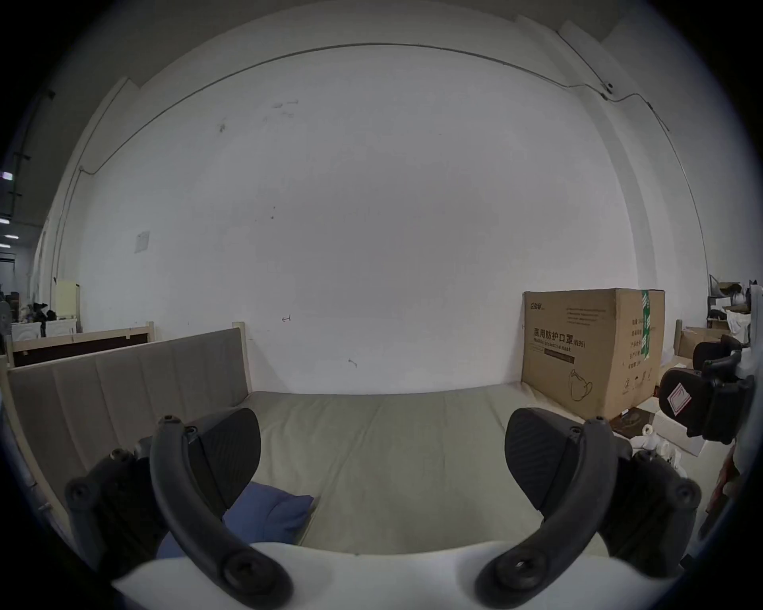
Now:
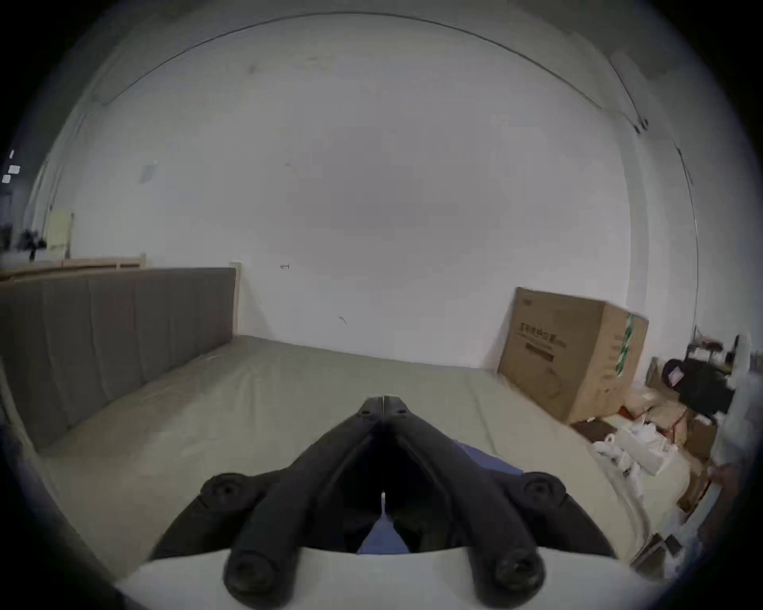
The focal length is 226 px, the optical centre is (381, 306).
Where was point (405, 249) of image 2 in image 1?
[401, 279]
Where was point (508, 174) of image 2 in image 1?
[489, 177]
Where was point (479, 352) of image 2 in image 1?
[498, 367]
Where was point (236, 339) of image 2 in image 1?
[251, 396]
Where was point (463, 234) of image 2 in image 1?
[457, 251]
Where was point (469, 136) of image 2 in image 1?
[442, 149]
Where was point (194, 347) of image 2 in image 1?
[210, 409]
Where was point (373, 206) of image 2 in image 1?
[361, 243]
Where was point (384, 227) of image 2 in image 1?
[376, 262]
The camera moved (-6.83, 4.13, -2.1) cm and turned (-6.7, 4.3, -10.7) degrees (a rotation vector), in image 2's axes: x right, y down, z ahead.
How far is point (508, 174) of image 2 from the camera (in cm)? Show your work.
In image 1: (489, 177)
Lens distortion: too large to triangulate
Estimated depth ≈ 104.2 cm
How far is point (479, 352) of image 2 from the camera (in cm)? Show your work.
In image 1: (498, 367)
Lens distortion: too large to triangulate
Estimated depth ≈ 118.3 cm
